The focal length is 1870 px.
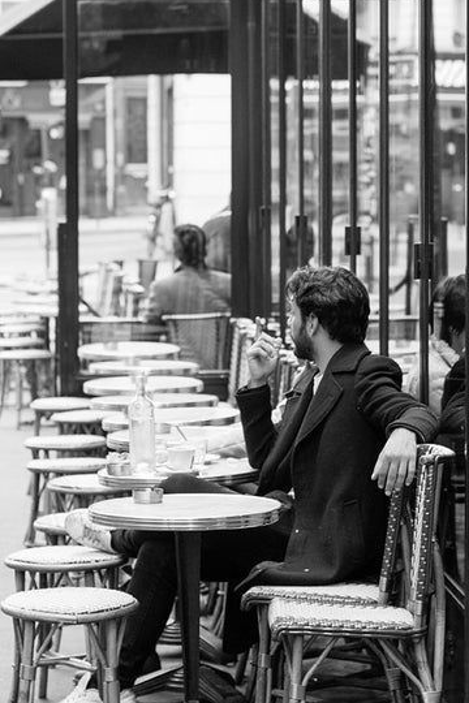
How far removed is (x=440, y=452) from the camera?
18.5ft

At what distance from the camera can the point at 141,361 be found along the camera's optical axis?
446 inches

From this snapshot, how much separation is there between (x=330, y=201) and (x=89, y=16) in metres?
3.17

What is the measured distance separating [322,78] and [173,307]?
11.9 ft

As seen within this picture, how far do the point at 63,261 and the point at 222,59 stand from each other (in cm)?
197

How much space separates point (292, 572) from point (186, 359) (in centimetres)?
634

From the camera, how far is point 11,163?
2055 inches

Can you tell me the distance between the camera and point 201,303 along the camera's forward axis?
12402mm

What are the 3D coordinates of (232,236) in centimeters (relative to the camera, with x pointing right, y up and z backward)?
(-1, 76, -1239)

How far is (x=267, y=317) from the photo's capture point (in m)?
11.8

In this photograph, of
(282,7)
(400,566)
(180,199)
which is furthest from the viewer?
(180,199)

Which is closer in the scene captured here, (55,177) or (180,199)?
(180,199)

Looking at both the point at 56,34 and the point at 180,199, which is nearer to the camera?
the point at 56,34

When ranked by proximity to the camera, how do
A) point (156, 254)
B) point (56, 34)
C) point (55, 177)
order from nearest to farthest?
point (56, 34) < point (156, 254) < point (55, 177)

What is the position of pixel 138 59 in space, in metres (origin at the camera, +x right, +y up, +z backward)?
(-0.63, 1.93, -12.31)

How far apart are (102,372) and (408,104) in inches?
150

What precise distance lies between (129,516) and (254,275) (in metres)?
6.59

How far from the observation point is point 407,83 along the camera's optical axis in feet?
38.6

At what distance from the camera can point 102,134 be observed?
51.0m

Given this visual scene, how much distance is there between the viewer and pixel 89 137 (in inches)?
1990

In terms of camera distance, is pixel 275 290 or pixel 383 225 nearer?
pixel 383 225

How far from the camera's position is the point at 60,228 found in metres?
11.4

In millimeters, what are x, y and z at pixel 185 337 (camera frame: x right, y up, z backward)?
(-322, 90, -12342)
